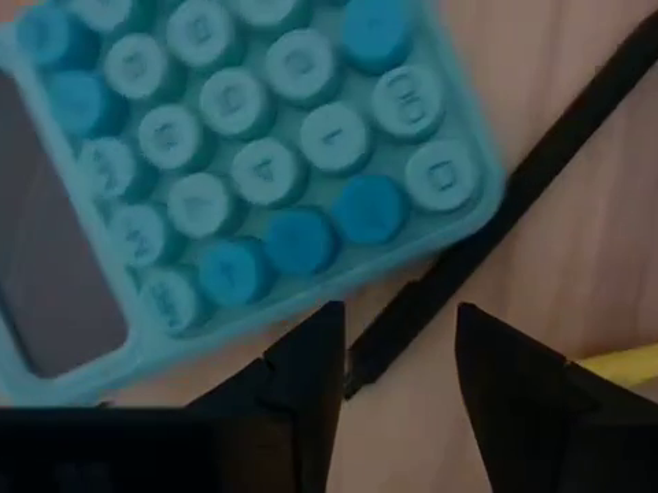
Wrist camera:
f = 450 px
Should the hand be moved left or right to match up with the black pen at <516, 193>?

right

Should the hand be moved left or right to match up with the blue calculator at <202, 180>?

left

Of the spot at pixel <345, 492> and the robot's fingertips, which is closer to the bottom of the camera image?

the spot at pixel <345, 492>

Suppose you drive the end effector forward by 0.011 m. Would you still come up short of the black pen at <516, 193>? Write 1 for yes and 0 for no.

1

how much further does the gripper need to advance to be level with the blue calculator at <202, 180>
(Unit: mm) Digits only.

15

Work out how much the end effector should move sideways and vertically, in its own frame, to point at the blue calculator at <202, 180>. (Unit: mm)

52 left, 34 up

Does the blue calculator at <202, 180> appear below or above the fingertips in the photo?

above

